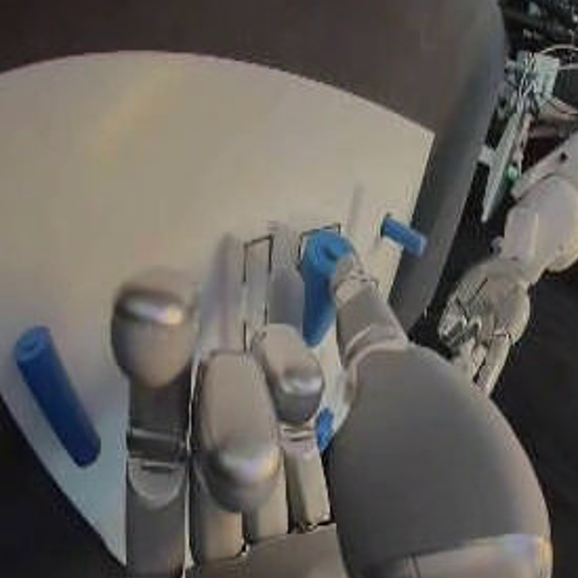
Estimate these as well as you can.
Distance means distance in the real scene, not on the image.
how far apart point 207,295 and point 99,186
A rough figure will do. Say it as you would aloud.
Seven centimetres
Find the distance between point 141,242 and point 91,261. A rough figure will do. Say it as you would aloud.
Two centimetres
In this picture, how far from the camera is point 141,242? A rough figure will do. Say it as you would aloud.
Eleven centimetres
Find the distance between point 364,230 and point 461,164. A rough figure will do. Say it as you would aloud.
Thirty-six centimetres
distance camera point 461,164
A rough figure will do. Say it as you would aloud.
Forty-seven centimetres
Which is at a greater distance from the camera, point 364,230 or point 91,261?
Point 364,230
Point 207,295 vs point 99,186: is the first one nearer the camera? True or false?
False
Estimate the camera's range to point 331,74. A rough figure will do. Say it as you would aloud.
Sixteen centimetres
